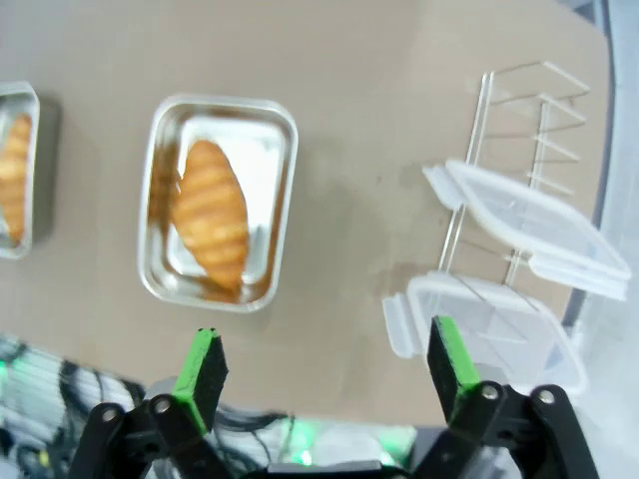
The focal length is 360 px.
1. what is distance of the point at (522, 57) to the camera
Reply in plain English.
Maybe 13.3 inches.
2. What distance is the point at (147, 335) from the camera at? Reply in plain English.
Approximately 14.8 inches.
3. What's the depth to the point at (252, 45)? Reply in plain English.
Roughly 12.6 inches from the viewpoint.
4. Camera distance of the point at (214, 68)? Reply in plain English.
The depth is 12.7 inches.
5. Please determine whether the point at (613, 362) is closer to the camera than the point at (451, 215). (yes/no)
no
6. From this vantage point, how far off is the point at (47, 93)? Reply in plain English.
Its depth is about 12.0 inches.
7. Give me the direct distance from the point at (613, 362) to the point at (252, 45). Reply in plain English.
Best guess: 62.9 inches.
